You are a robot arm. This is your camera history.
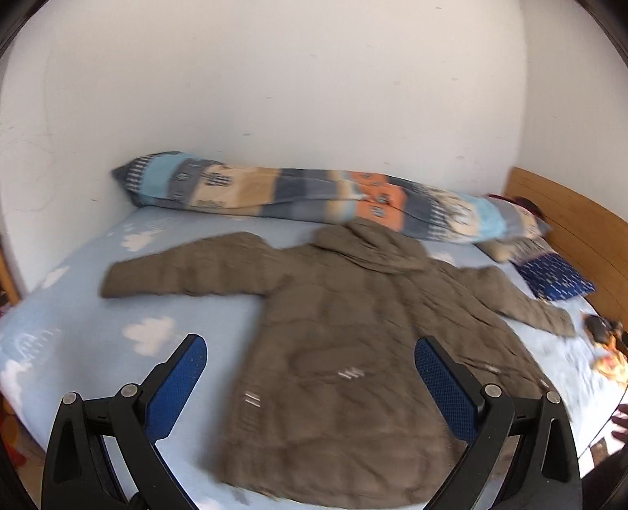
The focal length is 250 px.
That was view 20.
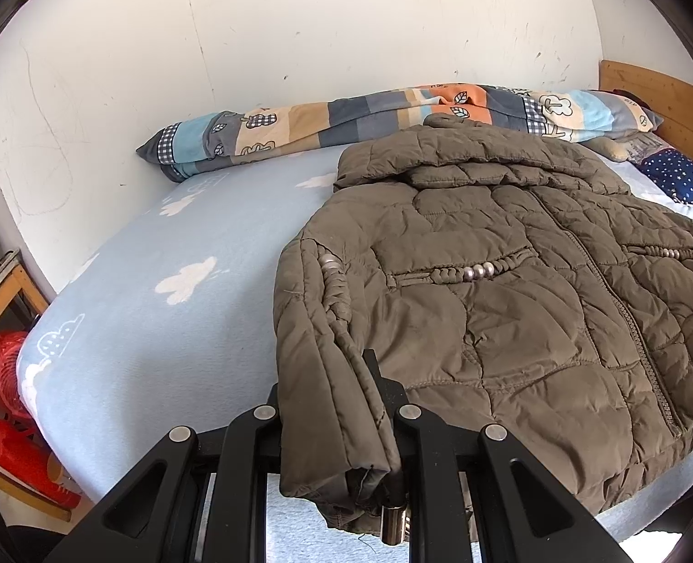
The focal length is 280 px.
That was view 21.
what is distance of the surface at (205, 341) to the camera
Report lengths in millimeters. 227 mm
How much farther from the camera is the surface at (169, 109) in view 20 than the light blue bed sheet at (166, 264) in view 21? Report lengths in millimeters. 550 mm
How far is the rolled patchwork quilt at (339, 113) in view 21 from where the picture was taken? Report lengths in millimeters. 675 mm
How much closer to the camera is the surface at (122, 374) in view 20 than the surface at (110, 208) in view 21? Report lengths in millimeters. 326 mm
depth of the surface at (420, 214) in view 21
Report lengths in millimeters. 266 mm
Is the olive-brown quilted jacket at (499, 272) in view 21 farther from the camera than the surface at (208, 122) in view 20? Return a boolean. False
